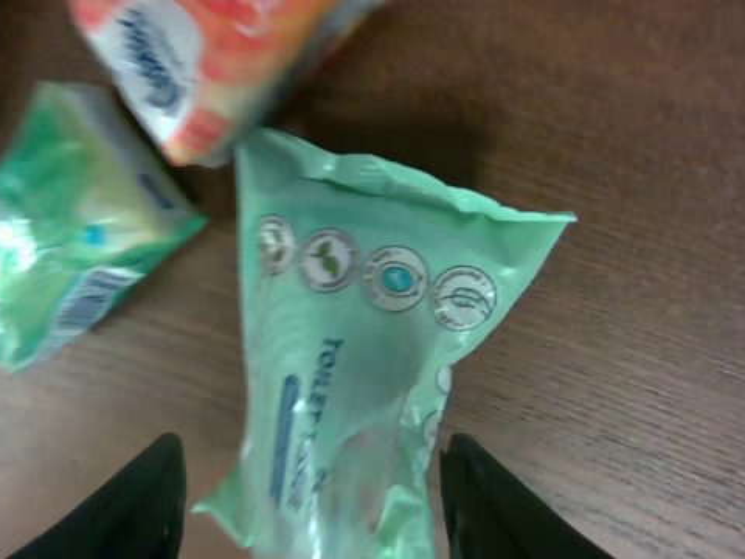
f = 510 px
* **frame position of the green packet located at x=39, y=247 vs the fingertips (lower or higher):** higher
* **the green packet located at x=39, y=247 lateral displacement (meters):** 0.07 to the left
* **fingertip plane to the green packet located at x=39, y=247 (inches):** 2
